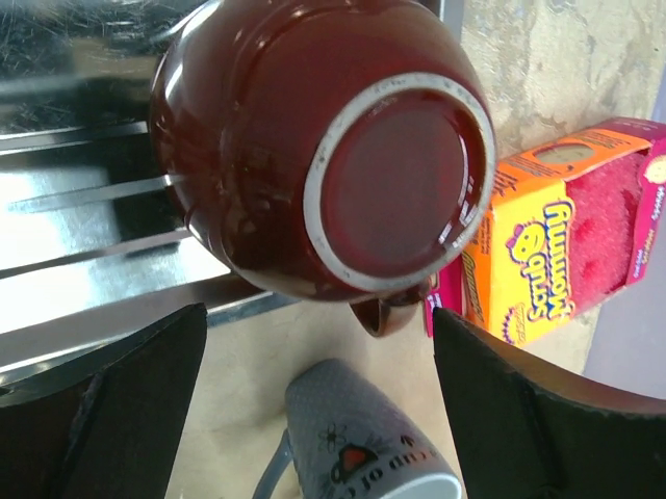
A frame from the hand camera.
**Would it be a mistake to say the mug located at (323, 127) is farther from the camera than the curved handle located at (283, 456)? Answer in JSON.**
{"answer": "yes"}

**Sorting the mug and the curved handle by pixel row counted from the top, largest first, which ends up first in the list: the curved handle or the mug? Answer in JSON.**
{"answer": "the curved handle"}

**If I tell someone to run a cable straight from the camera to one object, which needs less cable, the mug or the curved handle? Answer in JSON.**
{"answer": "the mug"}

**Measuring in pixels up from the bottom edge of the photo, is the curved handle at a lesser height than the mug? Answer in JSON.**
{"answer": "yes"}

